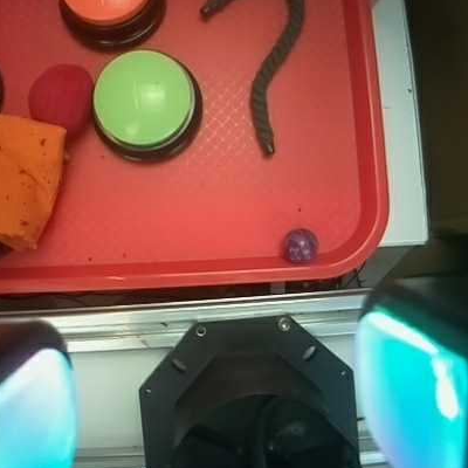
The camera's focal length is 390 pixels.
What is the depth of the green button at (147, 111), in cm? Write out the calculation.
Physical span: about 8.3 cm
Edges: (147, 50), (147, 160)
Span in pixels = 160 - 50 = 110 px
Distance from the camera = focal length * physical span / span in pixels = 390 * 8.3 / 110 = 29.4 cm
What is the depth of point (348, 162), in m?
0.316
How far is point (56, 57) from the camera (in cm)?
31.6
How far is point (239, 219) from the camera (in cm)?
30.9
